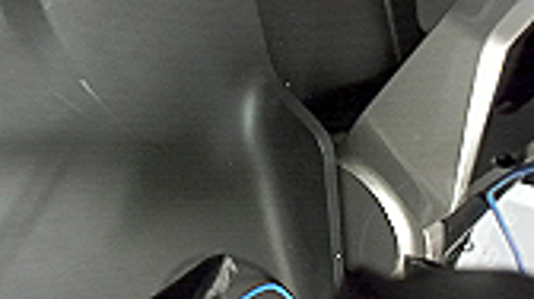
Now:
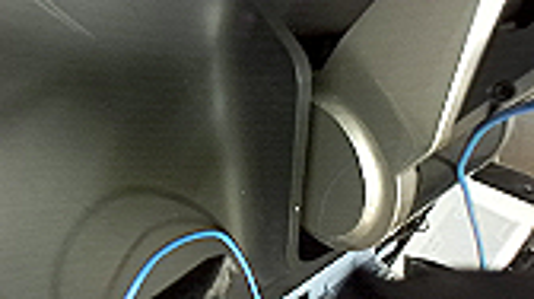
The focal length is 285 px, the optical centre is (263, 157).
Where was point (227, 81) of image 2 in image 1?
[261, 156]
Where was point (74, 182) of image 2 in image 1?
[153, 264]
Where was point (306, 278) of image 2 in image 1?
out of view
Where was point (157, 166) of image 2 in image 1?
[214, 238]
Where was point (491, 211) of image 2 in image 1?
out of view
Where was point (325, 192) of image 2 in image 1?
[362, 239]
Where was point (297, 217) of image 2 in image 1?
[340, 263]
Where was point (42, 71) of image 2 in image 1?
[125, 185]
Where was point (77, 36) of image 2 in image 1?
[146, 153]
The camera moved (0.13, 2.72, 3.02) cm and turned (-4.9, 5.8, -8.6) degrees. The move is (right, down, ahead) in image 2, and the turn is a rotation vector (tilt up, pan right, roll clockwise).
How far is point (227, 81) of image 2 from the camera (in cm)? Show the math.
Match in image 1: (261, 156)
Lens distortion: small
Without the rotation = (261, 156) rotated by (4.9, -5.8, 8.6) degrees = (234, 129)
Parallax in y = 129 − 81 = 48 px
Pixels from centre = 129 − 157 = -28 px
Depth = (focal length × move down − pixels from centre × move ahead) / parallax = (285 × 2.72 − (-28) × 3.02) / 48 = (775.2 − (-84.56)) / 48 = 859.76 / 48 = 17.9 cm
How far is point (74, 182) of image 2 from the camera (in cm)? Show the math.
Match in image 1: (153, 264)
Lens distortion: small
Without the rotation = (153, 264) rotated by (4.9, -5.8, 8.6) degrees = (108, 221)
Parallax in y = 221 − 182 = 39 px
Pixels from centre = 221 − 157 = 64 px
Depth = (focal length × move down − pixels from centre × move ahead) / parallax = (285 × 2.72 − 64 × 3.02) / 39 = (775.2 − 193.28) / 39 = 581.92 / 39 = 14.9 cm
